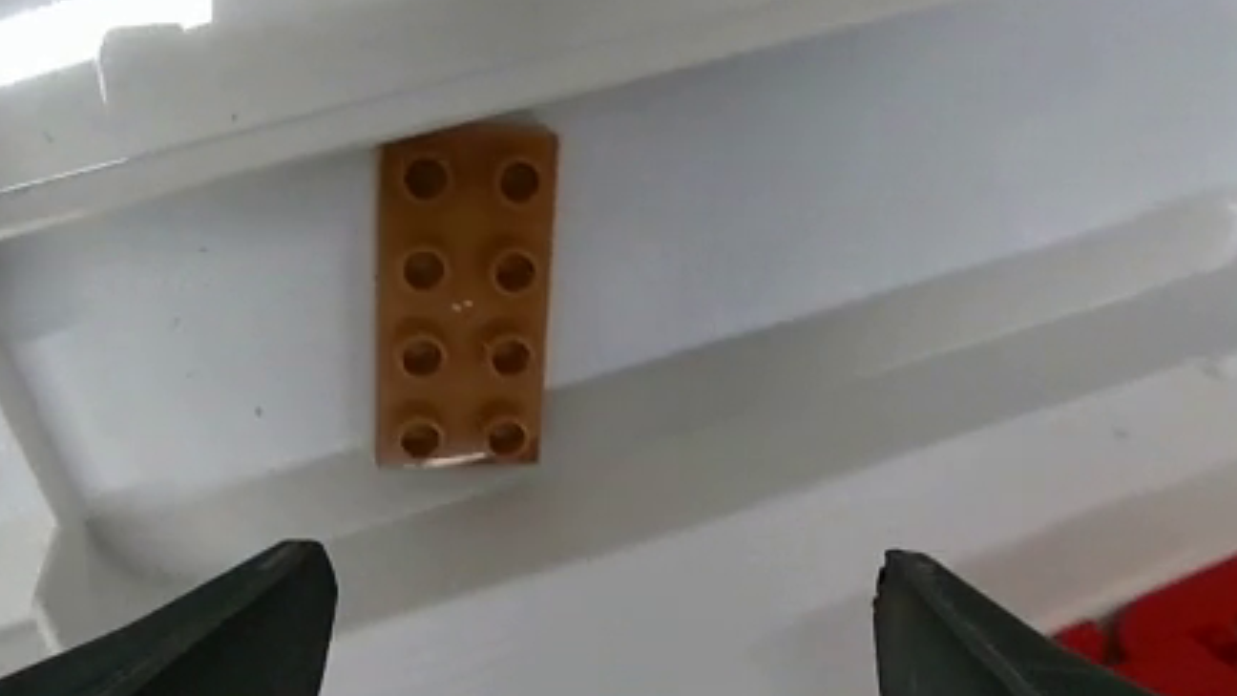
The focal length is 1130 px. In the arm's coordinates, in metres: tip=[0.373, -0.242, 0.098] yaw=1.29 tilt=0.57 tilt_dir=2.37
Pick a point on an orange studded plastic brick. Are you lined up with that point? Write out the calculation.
Orange studded plastic brick: at (465, 193)
Where the gripper would land: (495, 395)
Error right in the picture ≈ -0.005 m
Error up in the picture ≈ 0.038 m
Picture right, in the arm's axes = (cos(yaw), sin(yaw)) = (cos(1.29), sin(1.29)) = (0.277, 0.961)
Picture up, in the arm's axes = (-sin(yaw), cos(yaw)) = (-0.961, 0.277)
Move = error right * picture right + error up * picture up = -0.005 * (0.277, 0.961) + 0.038 * (-0.961, 0.277) = (-0.038, 0.006) m
Goal = tip + move = (0.373, -0.242) + (-0.038, 0.006) = (0.335, -0.236) m
Distance to move = sqrt((-0.038)^2 + 0.006^2) = 0.038 m
Lined up (within 0.02 m)? 0.038 >= 0.02, so no
